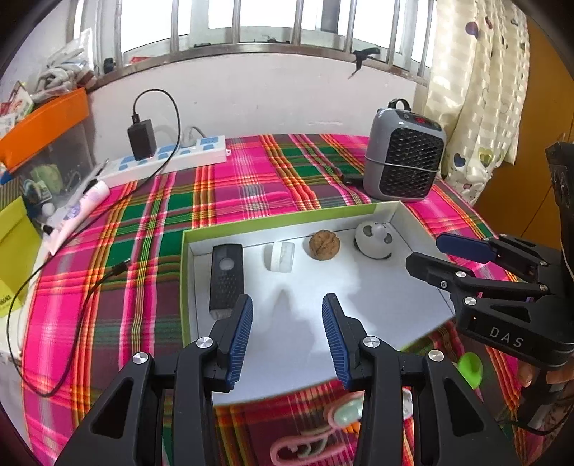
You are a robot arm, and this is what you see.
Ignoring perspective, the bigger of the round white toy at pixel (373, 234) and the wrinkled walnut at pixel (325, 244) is the round white toy.
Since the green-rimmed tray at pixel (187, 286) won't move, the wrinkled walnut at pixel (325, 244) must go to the left in the image to meet it.
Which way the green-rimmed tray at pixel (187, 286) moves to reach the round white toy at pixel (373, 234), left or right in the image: right.
